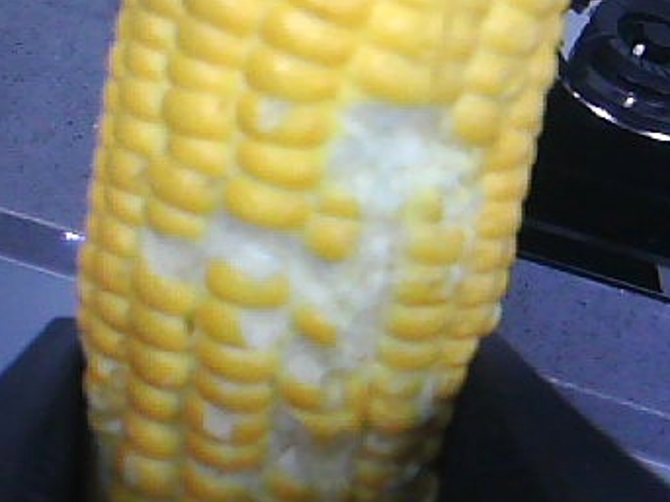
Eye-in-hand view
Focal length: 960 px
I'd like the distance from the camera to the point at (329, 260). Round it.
approximately 0.09 meters
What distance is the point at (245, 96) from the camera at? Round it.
approximately 0.09 meters
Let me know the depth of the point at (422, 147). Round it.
approximately 0.09 meters
